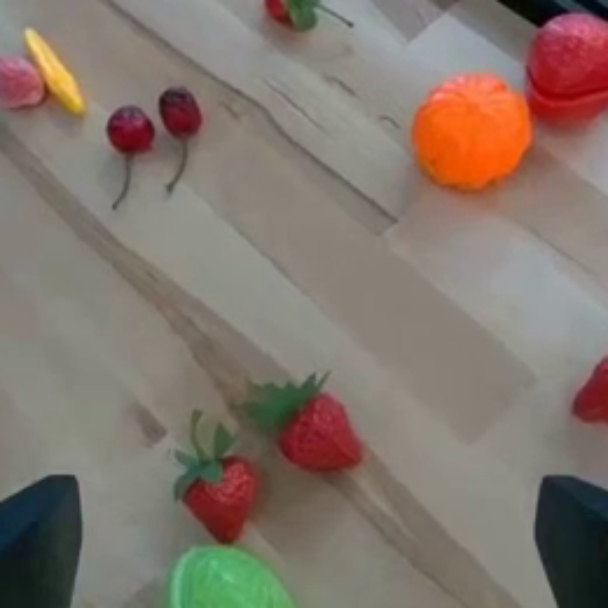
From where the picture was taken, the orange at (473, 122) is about three hundred thirty millimetres away.
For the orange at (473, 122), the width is fifty-one millimetres.
